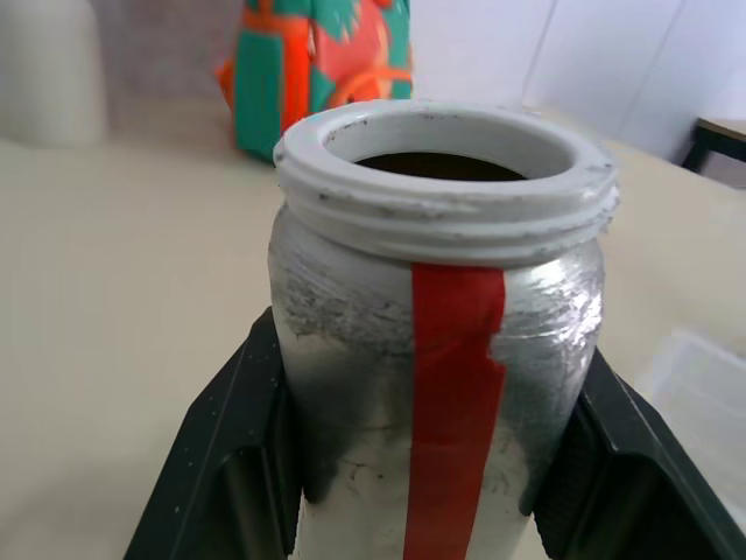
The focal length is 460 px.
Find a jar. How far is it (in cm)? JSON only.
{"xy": [436, 263], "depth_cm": 5.2}
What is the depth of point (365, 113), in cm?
6.7
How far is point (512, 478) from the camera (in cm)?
6.3
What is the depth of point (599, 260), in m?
0.061
